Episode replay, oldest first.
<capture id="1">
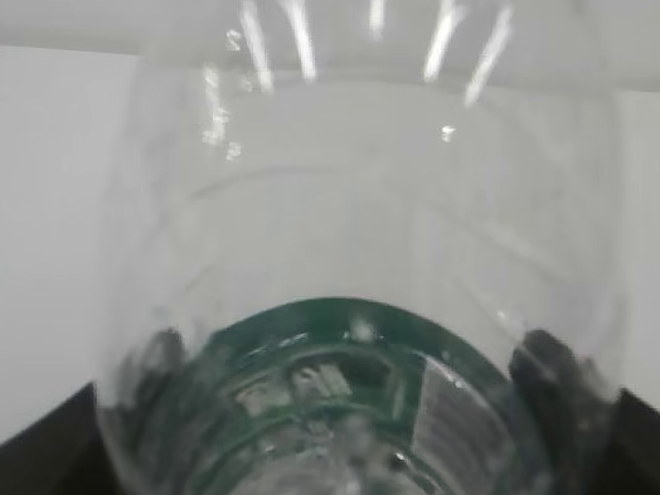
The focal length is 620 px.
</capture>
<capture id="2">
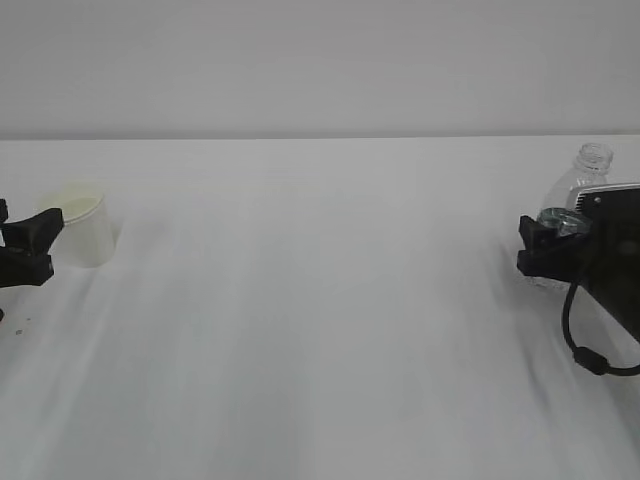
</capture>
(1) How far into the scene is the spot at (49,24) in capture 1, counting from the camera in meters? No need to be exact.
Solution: 0.39 m
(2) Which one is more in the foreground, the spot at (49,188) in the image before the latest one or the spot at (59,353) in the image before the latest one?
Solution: The spot at (59,353) in the image before the latest one
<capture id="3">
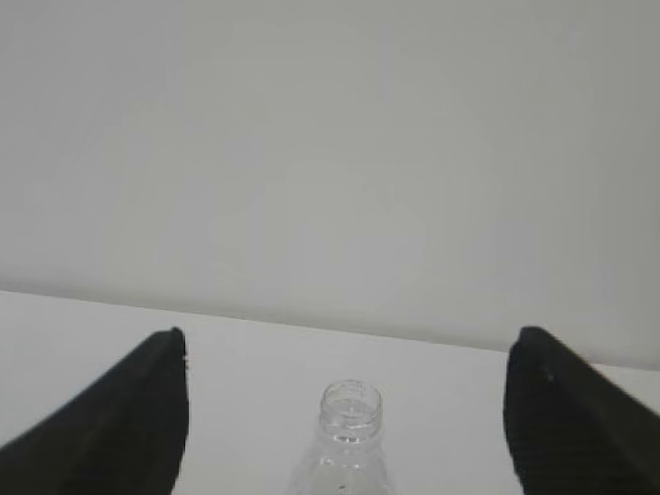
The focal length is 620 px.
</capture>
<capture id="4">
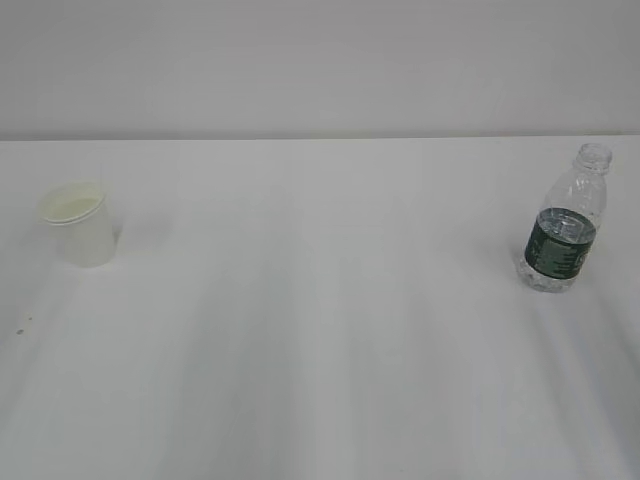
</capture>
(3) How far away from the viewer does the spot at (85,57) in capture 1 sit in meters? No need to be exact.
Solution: 0.38 m
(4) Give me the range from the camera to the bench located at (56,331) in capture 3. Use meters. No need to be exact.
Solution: 0.62 m
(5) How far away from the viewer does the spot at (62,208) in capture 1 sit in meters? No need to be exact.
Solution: 0.26 m
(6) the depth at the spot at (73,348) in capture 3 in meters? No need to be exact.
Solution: 0.60 m
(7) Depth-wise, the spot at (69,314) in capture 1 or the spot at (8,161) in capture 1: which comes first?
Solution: The spot at (69,314) in capture 1
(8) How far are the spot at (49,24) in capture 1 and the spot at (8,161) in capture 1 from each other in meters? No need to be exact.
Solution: 0.15 m
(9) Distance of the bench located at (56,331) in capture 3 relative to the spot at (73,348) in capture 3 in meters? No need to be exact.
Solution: 0.03 m
